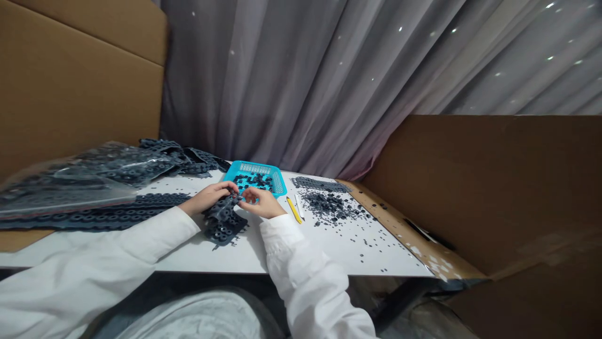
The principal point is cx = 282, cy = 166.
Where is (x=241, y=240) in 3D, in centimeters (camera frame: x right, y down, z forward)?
(-9.1, 21.9, 32.6)

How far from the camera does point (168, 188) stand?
0.441m

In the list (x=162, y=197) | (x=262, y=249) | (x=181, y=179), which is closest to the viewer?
(x=262, y=249)

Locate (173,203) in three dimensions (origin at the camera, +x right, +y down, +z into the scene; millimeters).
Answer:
(-267, 120, 359)

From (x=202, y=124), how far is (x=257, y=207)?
22.48 inches

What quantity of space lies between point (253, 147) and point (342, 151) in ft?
1.565

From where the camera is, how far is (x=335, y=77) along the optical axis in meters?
0.592

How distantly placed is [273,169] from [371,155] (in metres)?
0.550

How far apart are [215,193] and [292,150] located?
502 millimetres

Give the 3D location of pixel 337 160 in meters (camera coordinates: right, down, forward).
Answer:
(0.311, -0.046, 0.834)

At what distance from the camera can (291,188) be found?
0.630 meters

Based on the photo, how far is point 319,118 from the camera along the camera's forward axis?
681mm

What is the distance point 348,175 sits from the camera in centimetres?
88.4

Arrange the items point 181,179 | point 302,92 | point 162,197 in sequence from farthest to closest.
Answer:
point 302,92 > point 181,179 > point 162,197

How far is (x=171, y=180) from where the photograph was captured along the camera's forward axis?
0.483 metres

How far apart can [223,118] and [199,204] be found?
1.676 ft

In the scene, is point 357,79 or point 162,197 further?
point 357,79

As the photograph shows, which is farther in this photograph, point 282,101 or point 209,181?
point 282,101

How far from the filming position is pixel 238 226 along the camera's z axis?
0.360 meters

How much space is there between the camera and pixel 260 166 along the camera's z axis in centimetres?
69.1

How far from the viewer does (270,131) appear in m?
0.688

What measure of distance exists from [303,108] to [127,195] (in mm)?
678

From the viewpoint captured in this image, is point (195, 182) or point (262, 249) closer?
point (262, 249)
